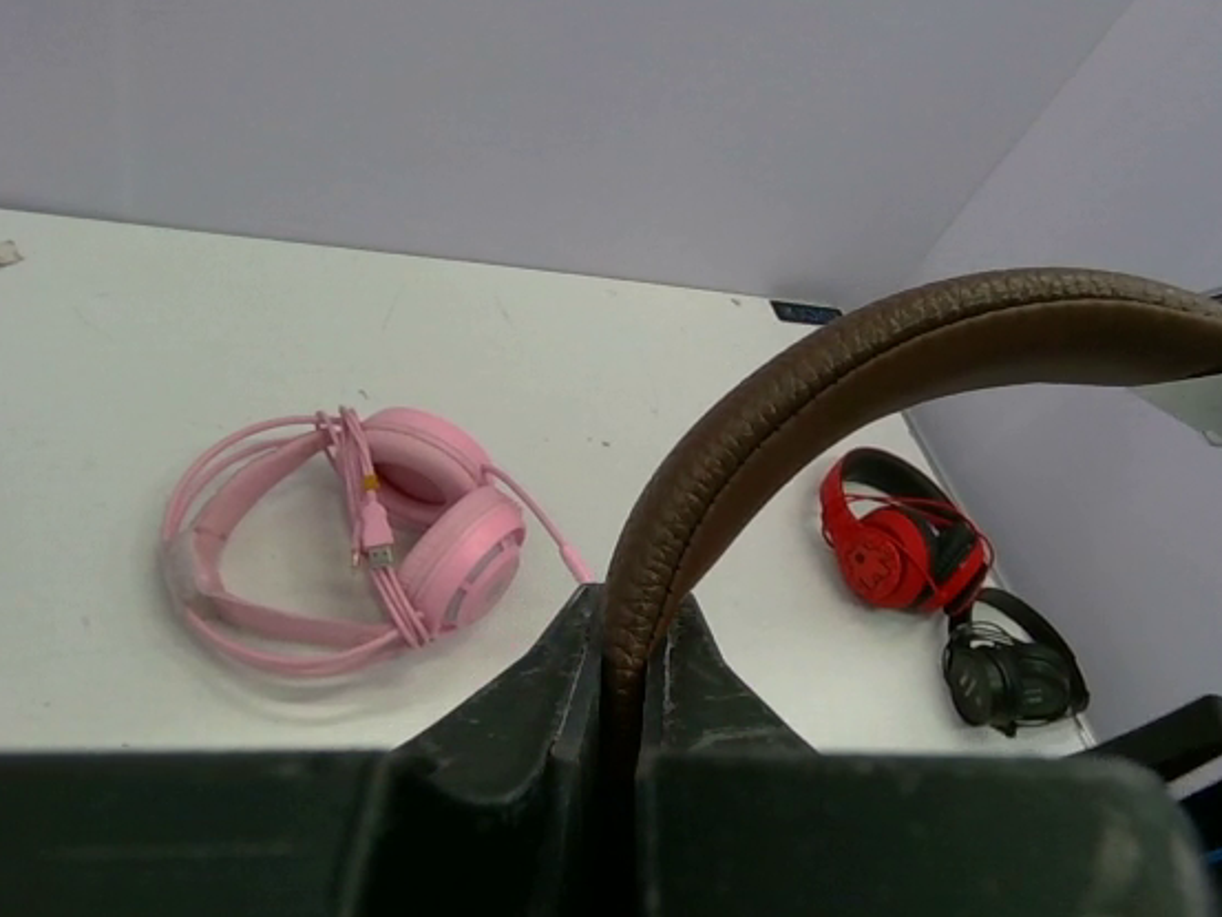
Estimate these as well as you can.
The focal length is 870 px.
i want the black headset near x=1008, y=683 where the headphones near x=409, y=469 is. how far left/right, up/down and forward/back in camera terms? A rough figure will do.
Left 45 cm, then up 17 cm, then back 16 cm.
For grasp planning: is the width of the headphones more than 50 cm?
No.
